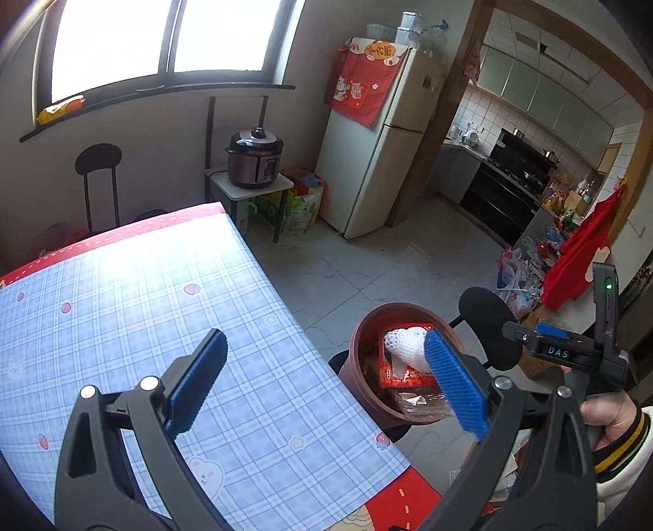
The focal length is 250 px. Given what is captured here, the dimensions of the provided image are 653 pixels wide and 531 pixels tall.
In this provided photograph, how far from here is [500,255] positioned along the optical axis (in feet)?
7.953

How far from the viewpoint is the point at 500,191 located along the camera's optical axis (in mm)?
2425

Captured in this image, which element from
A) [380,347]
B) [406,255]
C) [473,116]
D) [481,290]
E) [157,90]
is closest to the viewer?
[380,347]

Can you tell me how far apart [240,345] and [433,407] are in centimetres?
34.0

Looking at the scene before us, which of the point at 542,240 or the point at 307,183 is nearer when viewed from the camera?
the point at 307,183

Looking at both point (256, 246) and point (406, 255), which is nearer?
point (256, 246)

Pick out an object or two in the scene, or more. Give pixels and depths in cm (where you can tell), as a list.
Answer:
- table (123, 327): 28.7 cm
- fridge (367, 143): 137.4 cm
- red packet (404, 376): 42.0 cm
- bin (367, 368)
- white foam net (404, 347)

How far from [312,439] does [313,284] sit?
118.5 centimetres

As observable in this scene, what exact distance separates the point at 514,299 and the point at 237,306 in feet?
6.915

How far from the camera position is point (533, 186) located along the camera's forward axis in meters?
2.210

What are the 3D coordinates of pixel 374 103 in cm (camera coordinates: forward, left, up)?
(121.8, -27.3, 91.5)

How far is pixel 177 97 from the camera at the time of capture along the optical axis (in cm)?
86.7

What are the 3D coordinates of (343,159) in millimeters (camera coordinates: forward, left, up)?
(1547, -111, 676)

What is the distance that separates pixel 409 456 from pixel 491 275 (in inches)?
74.17

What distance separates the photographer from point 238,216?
1.392m

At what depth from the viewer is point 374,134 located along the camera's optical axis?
51.77 inches

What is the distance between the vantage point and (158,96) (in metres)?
0.787

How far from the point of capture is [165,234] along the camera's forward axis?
44.6 cm
